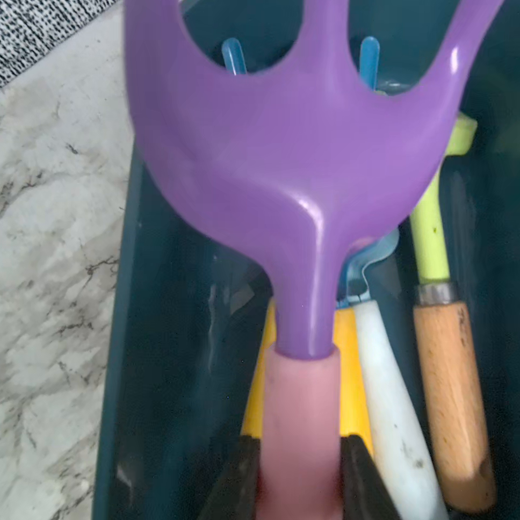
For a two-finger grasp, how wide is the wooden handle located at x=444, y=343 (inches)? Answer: 0.8 in or so.
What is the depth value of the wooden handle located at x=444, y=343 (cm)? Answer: Approximately 14.5 cm.
